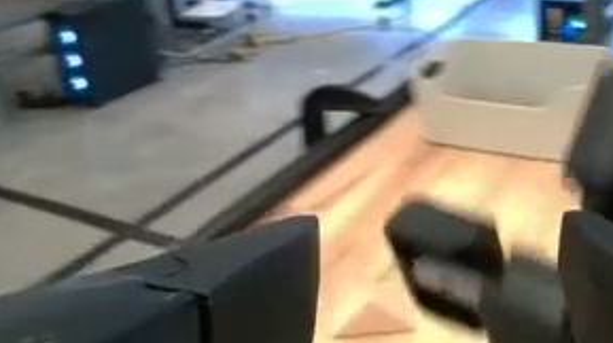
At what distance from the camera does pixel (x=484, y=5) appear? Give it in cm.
400.5 cm
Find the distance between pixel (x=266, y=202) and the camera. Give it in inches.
25.5 in
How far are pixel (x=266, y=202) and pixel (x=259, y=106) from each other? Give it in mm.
2622 mm
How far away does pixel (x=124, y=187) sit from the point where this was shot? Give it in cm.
267.6 cm
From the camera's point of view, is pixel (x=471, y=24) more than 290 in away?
No
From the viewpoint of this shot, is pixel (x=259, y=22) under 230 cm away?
No
